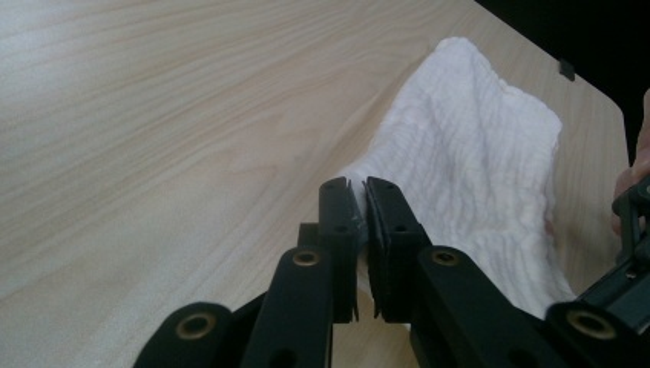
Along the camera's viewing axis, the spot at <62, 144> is 13.8 centimeters out.
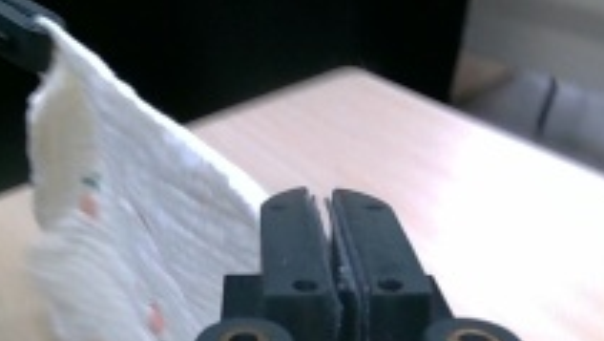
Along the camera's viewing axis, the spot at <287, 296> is 7.4 centimeters out.
